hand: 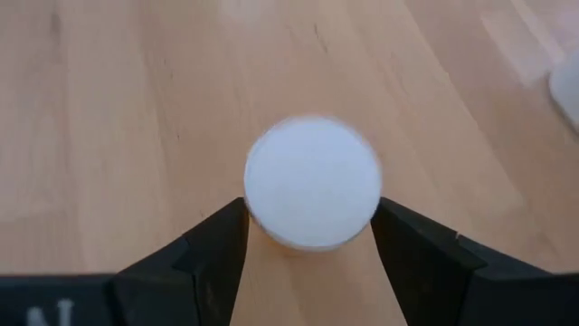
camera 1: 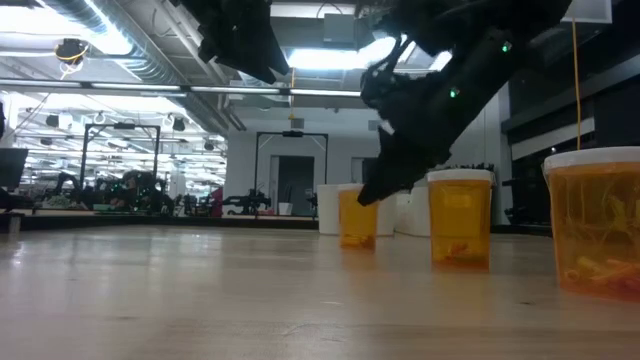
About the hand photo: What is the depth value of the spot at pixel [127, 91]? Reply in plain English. The photo places the spot at pixel [127, 91] at a depth of 17.9 centimeters.
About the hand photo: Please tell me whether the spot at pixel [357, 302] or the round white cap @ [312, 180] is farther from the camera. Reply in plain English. Looking at the spot at pixel [357, 302] and the round white cap @ [312, 180], the one further back is the spot at pixel [357, 302].
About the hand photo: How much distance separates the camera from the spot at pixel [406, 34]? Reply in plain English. The spot at pixel [406, 34] sits 20.8 centimeters from the camera.
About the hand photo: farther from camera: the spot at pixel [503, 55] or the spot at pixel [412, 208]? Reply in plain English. Looking at the spot at pixel [503, 55] and the spot at pixel [412, 208], the one further back is the spot at pixel [503, 55].
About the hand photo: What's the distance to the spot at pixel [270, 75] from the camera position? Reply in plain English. The spot at pixel [270, 75] is at a depth of 18.9 centimeters.
